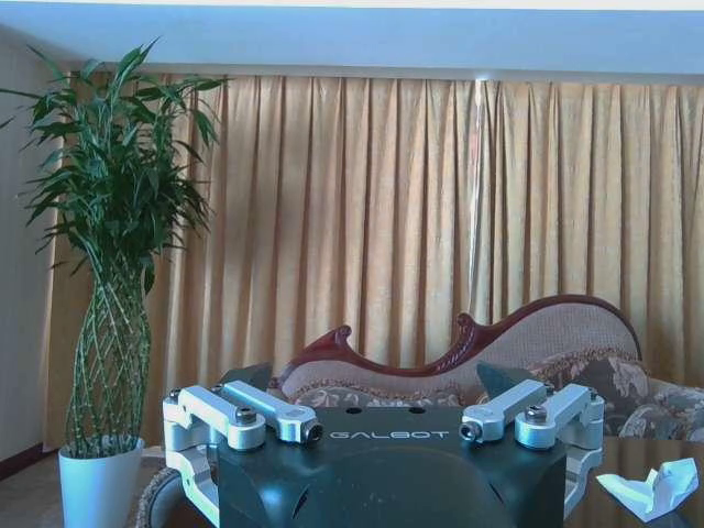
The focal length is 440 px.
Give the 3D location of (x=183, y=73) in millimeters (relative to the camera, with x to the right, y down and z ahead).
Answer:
(-1027, -1186, 2600)

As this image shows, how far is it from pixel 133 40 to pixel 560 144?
244.2 cm

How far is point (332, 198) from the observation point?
8.579 feet

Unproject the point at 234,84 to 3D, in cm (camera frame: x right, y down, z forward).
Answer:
(-72.8, -114.0, 265.3)

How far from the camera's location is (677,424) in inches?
52.29

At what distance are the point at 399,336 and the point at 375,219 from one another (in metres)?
0.708

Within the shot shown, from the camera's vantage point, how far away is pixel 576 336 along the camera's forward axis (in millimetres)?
1926

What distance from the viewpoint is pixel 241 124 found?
104.09 inches

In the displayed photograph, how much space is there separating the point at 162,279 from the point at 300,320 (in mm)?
875

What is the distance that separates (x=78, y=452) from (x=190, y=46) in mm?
1991

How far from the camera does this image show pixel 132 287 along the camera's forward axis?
194.9cm

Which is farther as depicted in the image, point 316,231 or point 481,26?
point 316,231

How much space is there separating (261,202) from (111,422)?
1398 mm

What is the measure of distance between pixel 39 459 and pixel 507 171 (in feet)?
10.680

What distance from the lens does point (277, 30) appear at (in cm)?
202.5

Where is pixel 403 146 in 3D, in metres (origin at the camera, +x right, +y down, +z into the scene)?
(0.301, -0.743, 2.622)

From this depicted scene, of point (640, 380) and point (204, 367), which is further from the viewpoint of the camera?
point (204, 367)

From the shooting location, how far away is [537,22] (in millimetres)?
1890

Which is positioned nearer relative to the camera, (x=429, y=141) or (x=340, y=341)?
(x=340, y=341)

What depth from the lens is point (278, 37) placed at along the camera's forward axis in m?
2.103

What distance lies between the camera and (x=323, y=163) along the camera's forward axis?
262.6 cm
